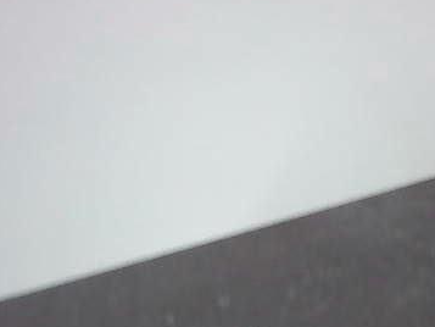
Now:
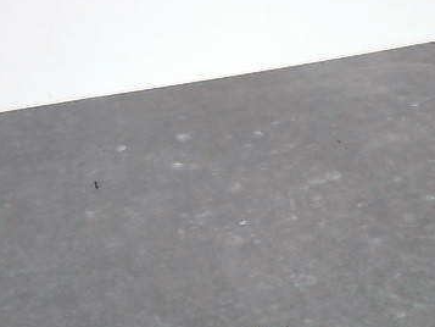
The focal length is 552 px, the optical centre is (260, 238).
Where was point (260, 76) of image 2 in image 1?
[287, 226]
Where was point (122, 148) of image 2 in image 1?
[172, 320]
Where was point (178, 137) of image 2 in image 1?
[221, 304]
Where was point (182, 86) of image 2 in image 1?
[218, 242]
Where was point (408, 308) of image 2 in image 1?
out of view
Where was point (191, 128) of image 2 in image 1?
[232, 293]
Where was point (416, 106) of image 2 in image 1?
[434, 255]
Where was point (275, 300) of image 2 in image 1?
out of view
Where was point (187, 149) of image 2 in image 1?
[230, 318]
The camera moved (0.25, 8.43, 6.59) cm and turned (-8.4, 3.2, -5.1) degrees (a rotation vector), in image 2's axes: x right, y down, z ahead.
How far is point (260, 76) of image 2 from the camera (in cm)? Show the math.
In image 1: (287, 226)
Lens distortion: small
Corrected for the turn = (287, 226) rotated by (8.4, -3.2, 5.1) degrees = (261, 145)
Disparity in y = 145 - 76 = 69 px
Pixels from centre = 145 - 238 = -93 px
Depth = (focal length * move down - pixels from centre * move ahead) / disparity = (552 * 8.43 - (-93) * 6.59) / 69 = (4653.36 - (-612.87)) / 69 = 5266.23 / 69 = 76.3 cm
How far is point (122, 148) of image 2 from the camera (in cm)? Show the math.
In image 1: (172, 320)
Lens distortion: small
Corrected for the turn = (172, 320) rotated by (8.4, -3.2, 5.1) degrees = (138, 230)
Disparity in y = 230 - 148 = 82 px
Pixels from centre = 230 - 238 = -8 px
Depth = (focal length * move down - pixels from centre * move ahead) / disparity = (552 * 8.43 - (-8) * 6.59) / 82 = (4653.36 - (-52.72)) / 82 = 4706.08 / 82 = 57.4 cm
